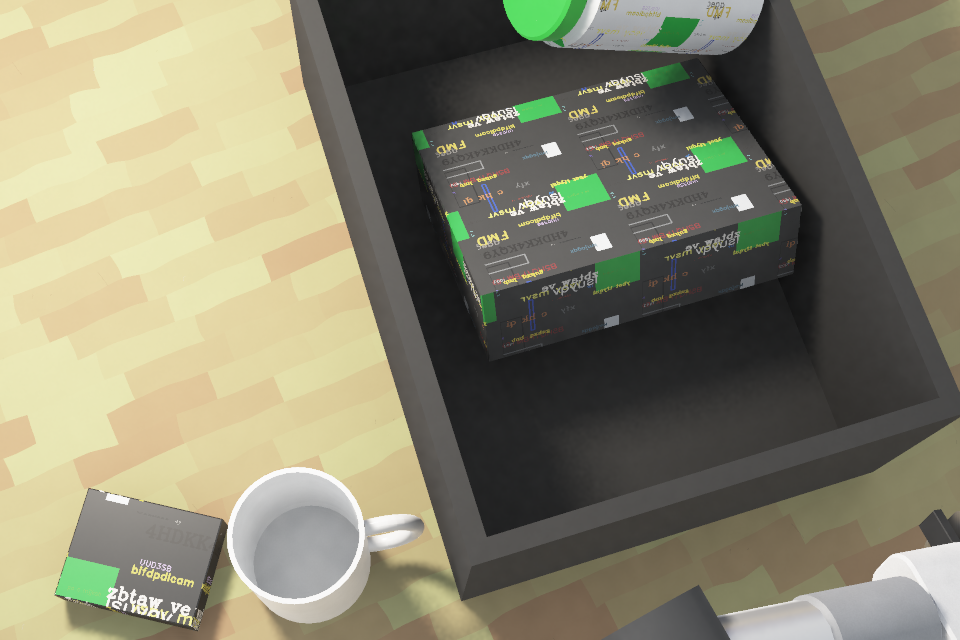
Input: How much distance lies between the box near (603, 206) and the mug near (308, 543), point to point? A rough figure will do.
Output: Around 30 cm.
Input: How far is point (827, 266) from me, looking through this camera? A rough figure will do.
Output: The camera is 88 cm from point (827, 266).
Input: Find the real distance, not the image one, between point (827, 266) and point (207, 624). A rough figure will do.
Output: Roughly 47 cm in a straight line.
